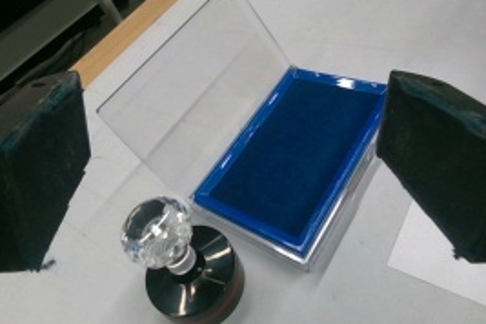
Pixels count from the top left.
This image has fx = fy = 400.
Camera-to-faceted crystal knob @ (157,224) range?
~17.9 centimetres
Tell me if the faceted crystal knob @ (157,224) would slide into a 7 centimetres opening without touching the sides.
Yes
